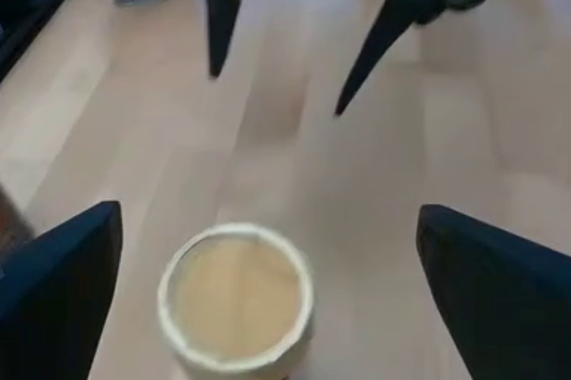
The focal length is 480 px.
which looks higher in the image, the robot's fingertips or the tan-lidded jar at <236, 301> The robot's fingertips
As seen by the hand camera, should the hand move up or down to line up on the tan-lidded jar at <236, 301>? Down
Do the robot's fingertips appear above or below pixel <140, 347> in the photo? Above
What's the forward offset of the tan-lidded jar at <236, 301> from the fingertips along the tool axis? About 0.050 m
